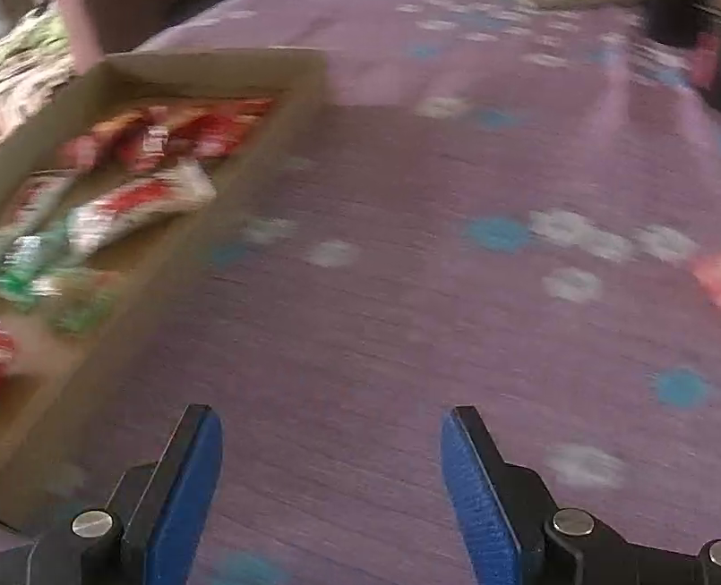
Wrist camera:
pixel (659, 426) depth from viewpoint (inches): 6.6
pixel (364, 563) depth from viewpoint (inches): 6.1
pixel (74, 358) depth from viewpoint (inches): 7.0
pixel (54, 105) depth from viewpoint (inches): 13.7
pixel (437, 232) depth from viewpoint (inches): 9.6
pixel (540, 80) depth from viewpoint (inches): 12.4
